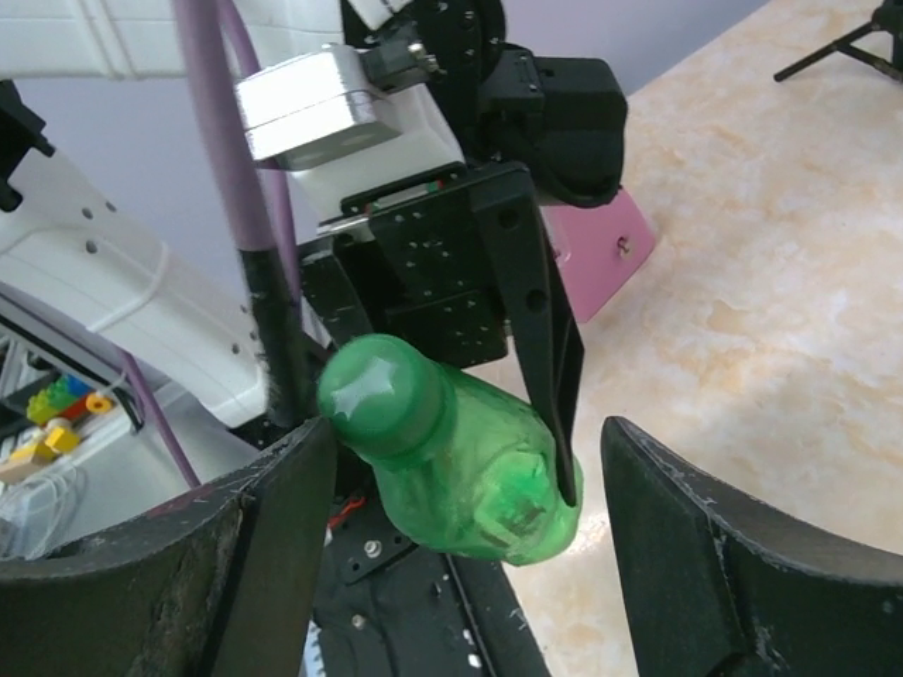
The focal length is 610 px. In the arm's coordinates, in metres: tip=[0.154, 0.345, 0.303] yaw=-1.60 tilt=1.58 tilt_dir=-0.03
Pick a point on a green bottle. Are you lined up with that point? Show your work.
Green bottle: pixel (512, 522)
Spot straight below the gripper: below the picture
Offset right in the picture: about -0.014 m
Offset up in the picture: about 0.006 m
Picture right, in the arm's axes = (cos(yaw), sin(yaw)) = (cos(-1.60), sin(-1.60)) = (-0.029, -1.000)
Picture up, in the arm's axes = (-sin(yaw), cos(yaw)) = (1.000, -0.029)
Move = offset right * picture right + offset up * picture up = -0.014 * (-0.029, -1.000) + 0.006 * (1.000, -0.029) = (0.006, 0.014) m
New position = tip + move = (0.154, 0.345) + (0.006, 0.014) = (0.160, 0.359) m
Distance to move = sqrt(0.006^2 + 0.014^2) = 0.015 m
Lined up (within 0.02 m)? 0.015 < 0.02, so yes
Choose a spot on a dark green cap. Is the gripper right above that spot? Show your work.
Dark green cap: pixel (383, 388)
Spot straight below the gripper: below the picture
Offset right in the picture: about -0.015 m
Offset up in the picture: about 0.006 m
Picture right, in the arm's axes = (cos(yaw), sin(yaw)) = (cos(-1.60), sin(-1.60)) = (-0.029, -1.000)
Picture up, in the arm's axes = (-sin(yaw), cos(yaw)) = (1.000, -0.029)
Move = offset right * picture right + offset up * picture up = -0.015 * (-0.029, -1.000) + 0.006 * (1.000, -0.029) = (0.006, 0.015) m
New position = tip + move = (0.154, 0.345) + (0.006, 0.015) = (0.160, 0.360) m
Distance to move = sqrt(0.006^2 + 0.015^2) = 0.016 m
Lined up (within 0.02 m)? 0.016 < 0.02, so yes
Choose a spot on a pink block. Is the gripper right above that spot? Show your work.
Pink block: pixel (603, 240)
Spot straight below the gripper: below the picture
Offset right in the picture: about 0.013 m
Offset up in the picture: about 0.316 m
Picture right, in the arm's axes = (cos(yaw), sin(yaw)) = (cos(-1.60), sin(-1.60)) = (-0.029, -1.000)
Picture up, in the arm's axes = (-sin(yaw), cos(yaw)) = (1.000, -0.029)
Move = offset right * picture right + offset up * picture up = 0.013 * (-0.029, -1.000) + 0.316 * (1.000, -0.029) = (0.316, -0.022) m
New position = tip + move = (0.154, 0.345) + (0.316, -0.022) = (0.470, 0.323) m
Distance to move = sqrt(0.316^2 + (-0.022)^2) = 0.317 m
Lined up (within 0.02 m)? 0.317 >= 0.02, so no
